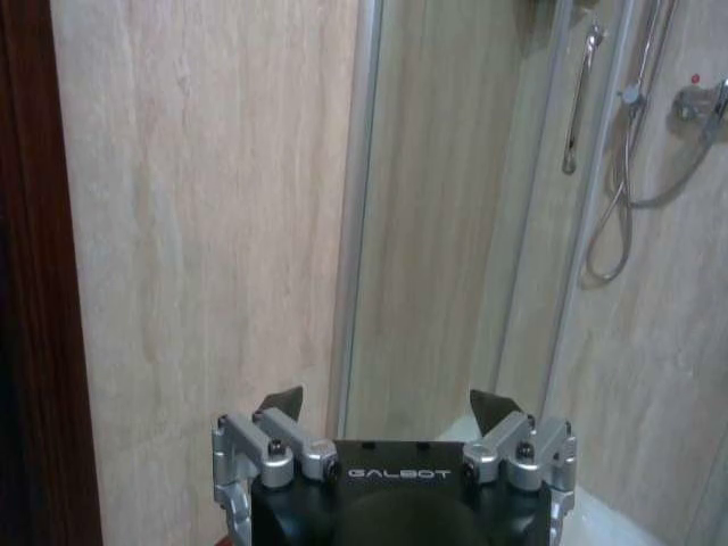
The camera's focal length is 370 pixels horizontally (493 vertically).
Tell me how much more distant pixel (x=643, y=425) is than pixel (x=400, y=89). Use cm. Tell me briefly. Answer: I'd say 34.0 centimeters.
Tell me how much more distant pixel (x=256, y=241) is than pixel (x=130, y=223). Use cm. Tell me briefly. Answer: I'd say 14.2 centimeters.
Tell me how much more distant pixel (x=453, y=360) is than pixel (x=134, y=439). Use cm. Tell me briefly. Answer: I'd say 63.1 centimeters.
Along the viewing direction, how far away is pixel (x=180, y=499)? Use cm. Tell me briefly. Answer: Somewhere near 72.7 centimeters.
